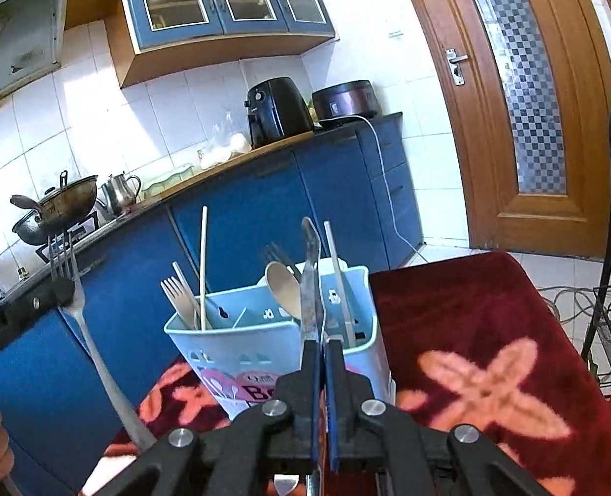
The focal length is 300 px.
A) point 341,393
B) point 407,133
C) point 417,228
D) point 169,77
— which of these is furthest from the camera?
point 417,228

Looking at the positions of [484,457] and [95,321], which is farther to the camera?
[95,321]

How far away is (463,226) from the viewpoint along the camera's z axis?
1.48 meters

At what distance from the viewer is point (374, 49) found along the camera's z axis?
131.8 cm

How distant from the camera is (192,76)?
119.9cm

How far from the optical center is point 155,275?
27.88 inches

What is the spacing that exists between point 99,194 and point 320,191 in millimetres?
861

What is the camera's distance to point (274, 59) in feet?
4.90

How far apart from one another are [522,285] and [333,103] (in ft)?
4.17

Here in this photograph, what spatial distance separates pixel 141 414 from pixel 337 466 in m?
0.41

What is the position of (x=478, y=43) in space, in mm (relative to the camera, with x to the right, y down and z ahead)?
(737, -925, 940)

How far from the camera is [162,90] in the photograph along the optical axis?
111.3 cm

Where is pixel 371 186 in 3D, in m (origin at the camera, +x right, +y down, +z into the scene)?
(0.290, -0.274, 1.305)

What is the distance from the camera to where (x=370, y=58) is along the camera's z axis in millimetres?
1364

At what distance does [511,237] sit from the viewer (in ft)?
4.18

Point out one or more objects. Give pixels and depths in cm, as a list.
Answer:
- metal fork (78, 302): 18.3 cm
- metal knife (311, 275): 13.6 cm
- light blue utensil box (279, 334): 21.2 cm
- red flowered cloth (481, 324): 30.8 cm

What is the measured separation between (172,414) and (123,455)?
0.313ft
